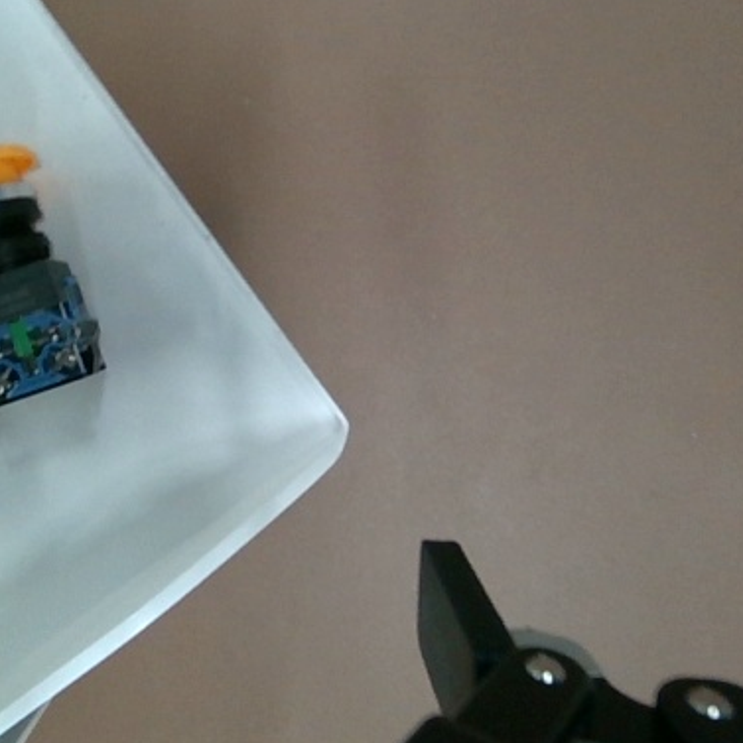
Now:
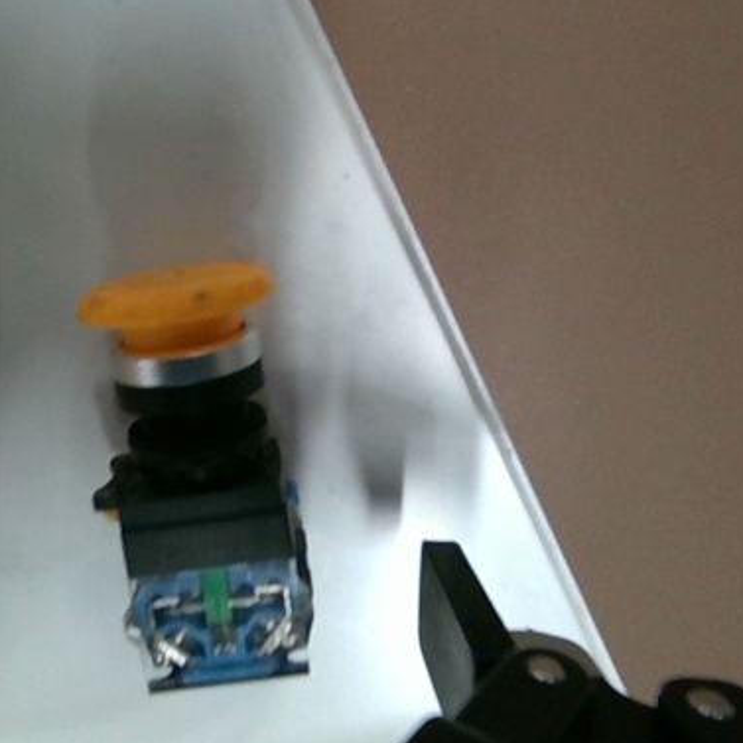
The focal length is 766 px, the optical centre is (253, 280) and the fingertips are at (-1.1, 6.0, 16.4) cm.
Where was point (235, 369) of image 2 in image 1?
[16, 196]
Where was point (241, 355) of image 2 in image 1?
[20, 189]
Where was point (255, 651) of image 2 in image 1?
[50, 370]
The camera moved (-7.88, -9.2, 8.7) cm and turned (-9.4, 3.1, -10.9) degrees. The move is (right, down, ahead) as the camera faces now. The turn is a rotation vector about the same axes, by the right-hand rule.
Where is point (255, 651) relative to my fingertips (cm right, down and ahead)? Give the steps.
Same point in image 1: (50, 370)
Lens distortion: small
Without the rotation = (50, 370) rotated by (9.4, -3.1, 10.9) degrees = (4, 200)
Shift in y = 200 - 651 = -451 px
Pixels from centre = 200 - 280 = -80 px
Depth = (focal length * move down - pixels from centre * move ahead) / shift = (766 * (-9.2) - (-80) * 8.7) / (-451) = (-7047.2 - (-696)) / (-451) = -6351.2 / (-451) = 14.1 cm
Right of the camera = (x - centre x) * depth / focal length = (255 - 253) * 14.1 / 766 = 0.0 cm
Down from the camera = (y - centre y) * depth / focal length = (651 - 280) * 14.1 / 766 = 6.8 cm
From the fingertips = (right, down, depth) - fingertips = (0.0, 6.8, 14.1) - (-1.1, 6.0, 16.4) = (1.1, 0.8, -2.3) cm
Between the fingers? yes
